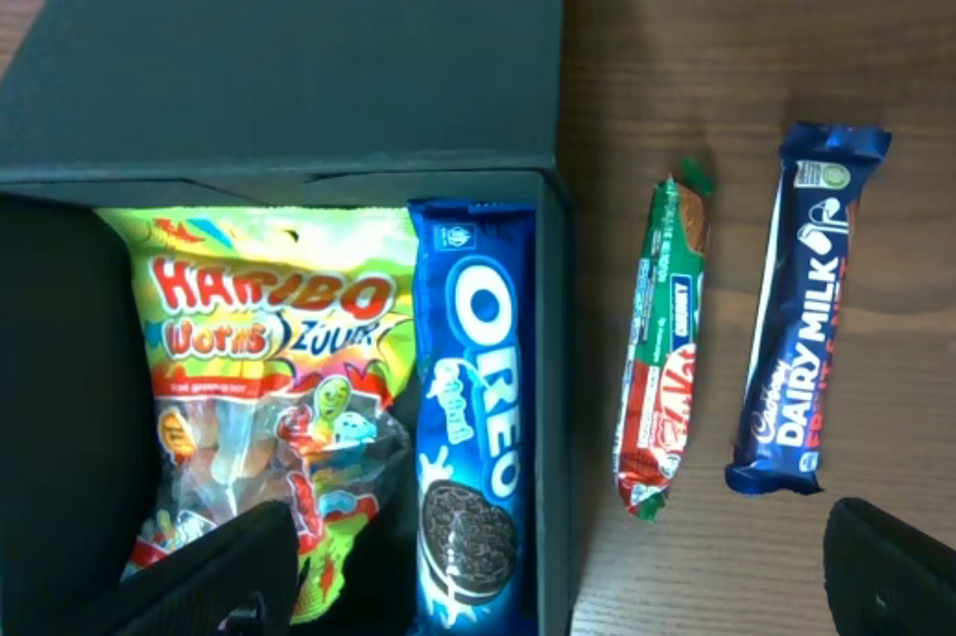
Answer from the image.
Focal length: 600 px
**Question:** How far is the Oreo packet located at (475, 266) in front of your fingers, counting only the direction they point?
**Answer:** 14.2 cm or so.

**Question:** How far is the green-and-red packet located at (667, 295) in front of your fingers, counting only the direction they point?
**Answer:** 14.1 cm or so.

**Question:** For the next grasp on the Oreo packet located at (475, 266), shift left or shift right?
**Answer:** Easy: left.

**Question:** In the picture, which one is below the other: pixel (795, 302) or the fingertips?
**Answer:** The fingertips appear below pixel (795, 302) in the picture.

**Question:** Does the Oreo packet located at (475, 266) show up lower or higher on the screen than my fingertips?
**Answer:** The Oreo packet located at (475, 266) is higher in the photo.

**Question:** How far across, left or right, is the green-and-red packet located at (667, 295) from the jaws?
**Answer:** Roughly 4.2 cm to the right.

